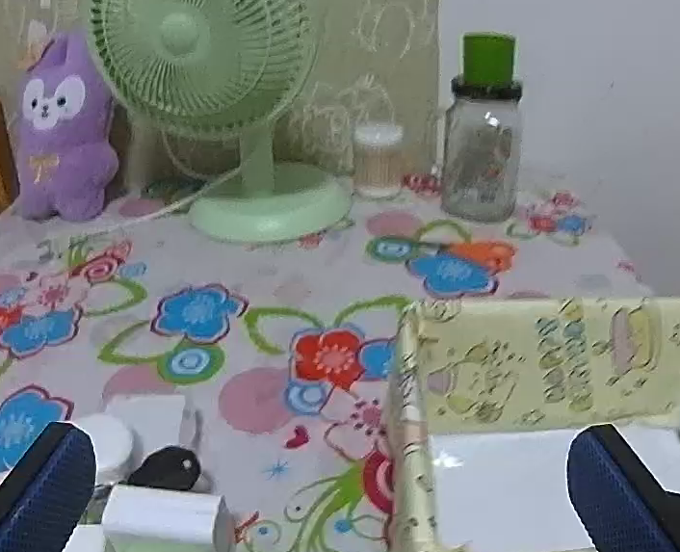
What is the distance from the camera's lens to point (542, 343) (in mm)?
301

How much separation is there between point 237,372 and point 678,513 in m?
0.355

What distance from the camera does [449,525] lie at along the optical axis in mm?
278

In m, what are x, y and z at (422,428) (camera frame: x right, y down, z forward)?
(0.032, 0.059, 0.225)

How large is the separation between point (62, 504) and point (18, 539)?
0.017 m

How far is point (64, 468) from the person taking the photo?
0.095 metres

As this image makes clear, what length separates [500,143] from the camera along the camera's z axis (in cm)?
56.0

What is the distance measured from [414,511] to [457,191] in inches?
17.65

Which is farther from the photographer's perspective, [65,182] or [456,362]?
[65,182]

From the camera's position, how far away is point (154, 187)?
0.709 metres

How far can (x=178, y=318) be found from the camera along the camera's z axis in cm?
46.5

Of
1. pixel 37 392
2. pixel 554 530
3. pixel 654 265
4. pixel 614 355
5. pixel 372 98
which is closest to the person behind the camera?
pixel 554 530

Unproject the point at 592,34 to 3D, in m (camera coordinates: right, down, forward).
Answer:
(0.311, -0.294, 0.637)

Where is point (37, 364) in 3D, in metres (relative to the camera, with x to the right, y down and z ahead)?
(-0.233, 0.069, 0.413)

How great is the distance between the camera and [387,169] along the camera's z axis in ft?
2.124

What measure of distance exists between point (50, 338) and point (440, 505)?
1.093 ft

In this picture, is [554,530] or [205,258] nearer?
[554,530]

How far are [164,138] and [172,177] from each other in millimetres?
53

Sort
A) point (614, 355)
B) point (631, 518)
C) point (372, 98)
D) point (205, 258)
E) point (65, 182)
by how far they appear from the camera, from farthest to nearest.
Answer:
point (372, 98) → point (65, 182) → point (205, 258) → point (614, 355) → point (631, 518)

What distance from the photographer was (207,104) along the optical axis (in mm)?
480

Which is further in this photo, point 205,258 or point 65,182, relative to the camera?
point 65,182

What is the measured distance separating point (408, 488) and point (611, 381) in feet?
0.563

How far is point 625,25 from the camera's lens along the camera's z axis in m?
0.629
